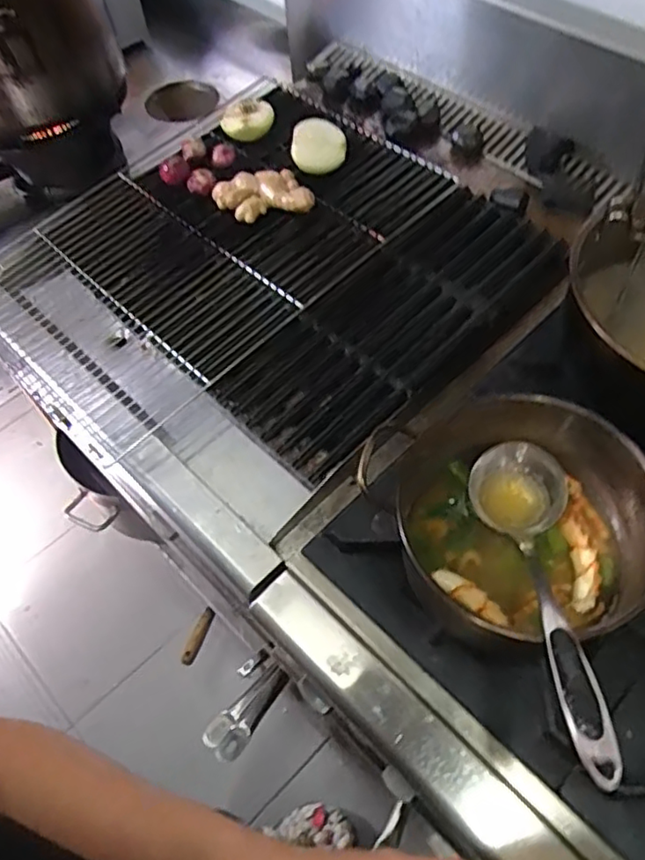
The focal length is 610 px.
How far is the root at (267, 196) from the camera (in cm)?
83.5
